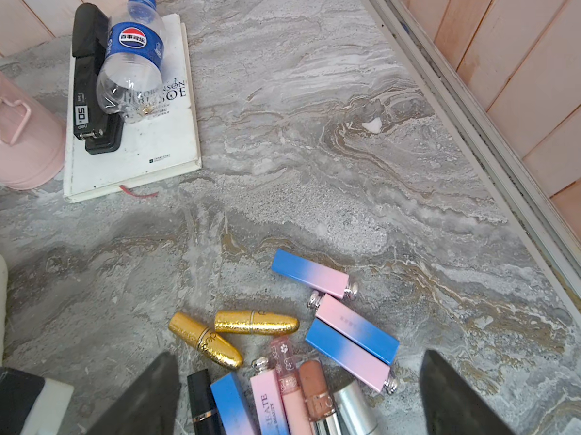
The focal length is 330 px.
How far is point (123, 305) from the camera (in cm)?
32.0
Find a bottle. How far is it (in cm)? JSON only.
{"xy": [130, 95], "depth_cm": 33.7}
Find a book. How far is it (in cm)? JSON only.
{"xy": [159, 151], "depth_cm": 36.1}
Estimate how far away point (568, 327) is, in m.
0.28
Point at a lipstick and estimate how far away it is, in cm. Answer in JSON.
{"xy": [185, 327], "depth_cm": 29.0}
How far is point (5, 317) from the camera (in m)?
0.33
